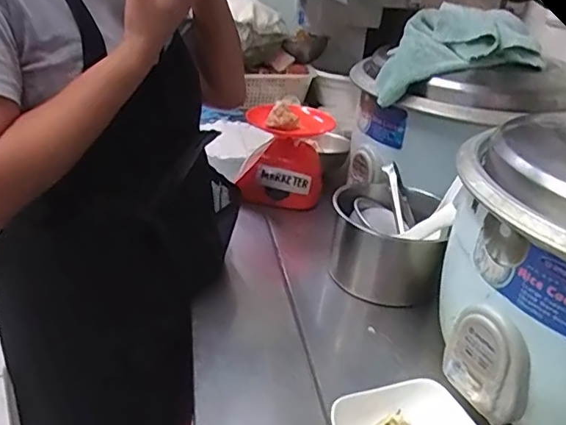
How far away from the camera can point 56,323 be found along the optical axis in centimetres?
82.2

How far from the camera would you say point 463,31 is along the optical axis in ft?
3.00

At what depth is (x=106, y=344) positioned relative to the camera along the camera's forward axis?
0.88 metres

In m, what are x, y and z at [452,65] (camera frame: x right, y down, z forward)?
(0.268, -0.232, 0.871)

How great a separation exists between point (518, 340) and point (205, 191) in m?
0.43

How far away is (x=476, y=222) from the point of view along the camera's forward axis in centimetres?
59.7

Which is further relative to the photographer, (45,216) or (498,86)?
(498,86)

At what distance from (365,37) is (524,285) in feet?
4.72

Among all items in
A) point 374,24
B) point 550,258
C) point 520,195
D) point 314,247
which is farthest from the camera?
point 374,24

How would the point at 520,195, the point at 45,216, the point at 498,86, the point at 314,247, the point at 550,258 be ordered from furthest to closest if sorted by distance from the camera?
1. the point at 314,247
2. the point at 498,86
3. the point at 45,216
4. the point at 520,195
5. the point at 550,258

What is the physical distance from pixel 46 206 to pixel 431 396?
0.49 metres

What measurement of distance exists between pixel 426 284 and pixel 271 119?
42.0 cm

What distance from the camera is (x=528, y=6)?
118.6 centimetres

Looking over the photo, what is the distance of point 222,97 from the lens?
92.2 cm

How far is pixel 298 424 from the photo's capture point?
0.59 m

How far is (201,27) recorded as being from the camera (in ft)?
2.67

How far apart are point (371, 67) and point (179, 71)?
1.407 ft

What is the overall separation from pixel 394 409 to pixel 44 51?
1.821ft

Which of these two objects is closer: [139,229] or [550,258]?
[550,258]

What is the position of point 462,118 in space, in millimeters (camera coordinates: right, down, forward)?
(287, -150, 878)

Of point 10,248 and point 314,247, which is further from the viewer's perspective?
point 314,247

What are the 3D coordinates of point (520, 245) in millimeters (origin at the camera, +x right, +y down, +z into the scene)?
(227, 32, 523)

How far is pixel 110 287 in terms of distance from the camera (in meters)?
0.81
